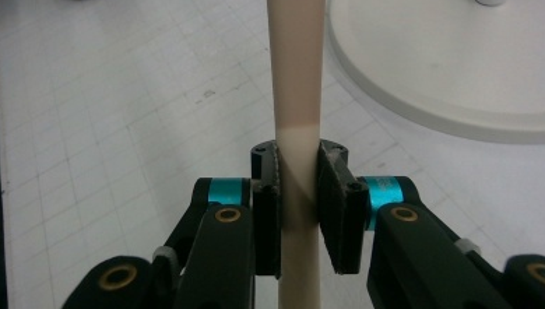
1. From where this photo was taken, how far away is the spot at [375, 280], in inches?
3 inches
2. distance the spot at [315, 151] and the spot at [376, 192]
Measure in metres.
0.02 metres
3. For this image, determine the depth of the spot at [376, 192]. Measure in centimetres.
8 centimetres
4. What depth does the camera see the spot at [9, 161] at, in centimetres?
22 centimetres
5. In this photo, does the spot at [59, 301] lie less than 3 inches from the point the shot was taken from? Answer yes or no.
no
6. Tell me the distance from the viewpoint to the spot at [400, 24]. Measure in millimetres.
205 millimetres
